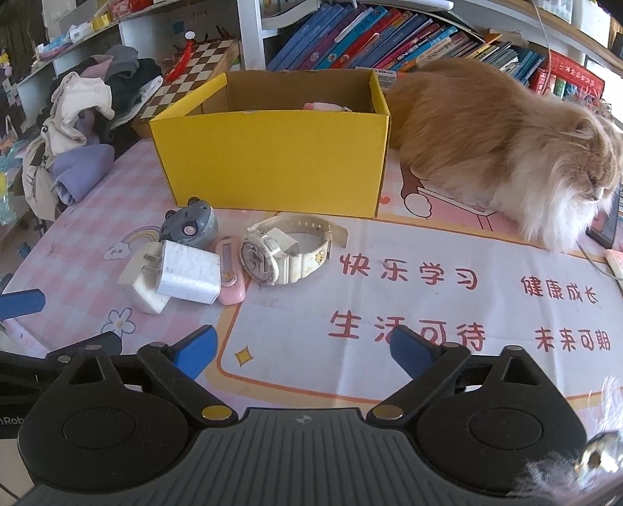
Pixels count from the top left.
**Question:** depth from camera for pixel (291, 250)
Reply in plain English.
**Answer:** The depth of pixel (291, 250) is 0.248 meters.

**Question:** Which sits further from the lens, pixel (216, 391) or pixel (516, 208)? Reply in plain English.
**Answer:** When pixel (516, 208) and pixel (216, 391) are compared by camera distance, the farther is pixel (516, 208).

**Question:** Let me know whether pixel (192, 265) is farther from the camera than 0.16 meters. Reply YES or NO.
**Answer:** YES

**Question:** How far off is pixel (345, 403) from whoever took this picture? Reply in plain English.
**Answer:** Pixel (345, 403) appears at a camera distance of 0.181 meters.

**Question:** Assess if pixel (337, 20) is at a larger distance from the camera than pixel (359, 165). Reply YES or NO.
**Answer:** YES

**Question:** How much is the distance from pixel (345, 403) to pixel (192, 265)? Reply in plain English.
**Answer:** Measured in 3D, the distance from pixel (345, 403) to pixel (192, 265) is 0.156 meters.

**Question:** how far is it pixel (359, 165) to pixel (216, 391)
Reply in plain English.
**Answer:** The 3D distance between pixel (359, 165) and pixel (216, 391) comes to 0.225 meters.

